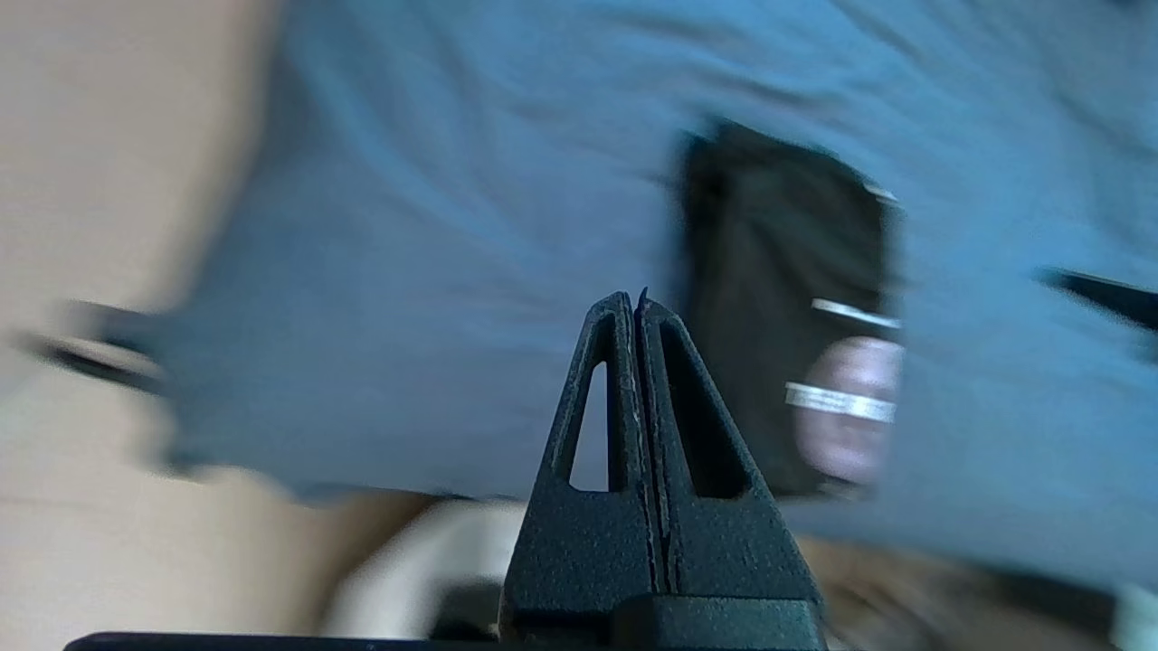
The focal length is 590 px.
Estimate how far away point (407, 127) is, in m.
0.380
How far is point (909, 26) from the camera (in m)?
0.653
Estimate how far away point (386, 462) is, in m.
0.396
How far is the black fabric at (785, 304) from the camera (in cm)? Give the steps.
Actual size: about 30.7 cm
Endpoints: (782, 141), (790, 494)
Apparent size = sqrt((790 - 782)^2 + (494 - 141)^2) = 353 px
Depth = focal length * actual size / apparent size = 590 * 30.7 / 353 = 51.3 cm
